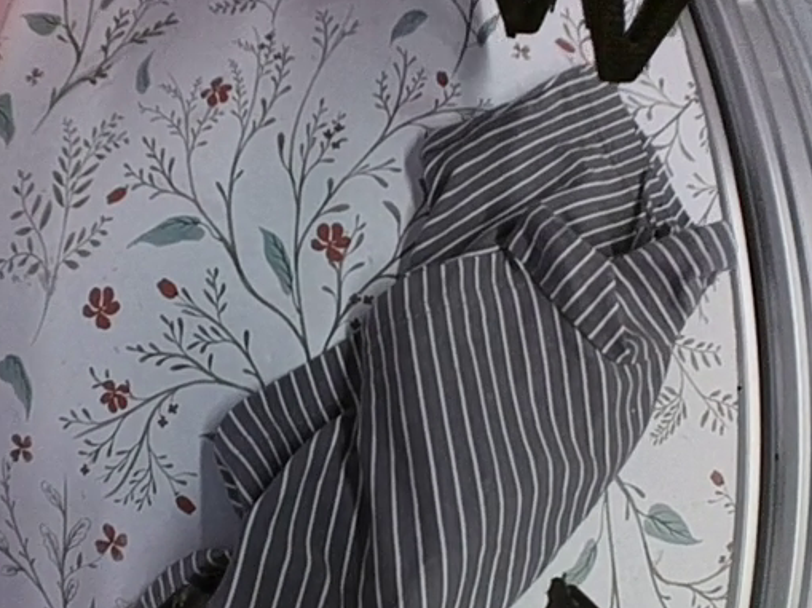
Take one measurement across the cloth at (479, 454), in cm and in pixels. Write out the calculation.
Actual size: about 10.7 cm
Edge pixels: (334, 349), (577, 525)
Size in the image = sqrt((577 - 334)^2 + (525 - 349)^2) = 300 px
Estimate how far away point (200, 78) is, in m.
0.216
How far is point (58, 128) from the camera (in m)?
0.208
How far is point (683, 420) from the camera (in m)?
0.206
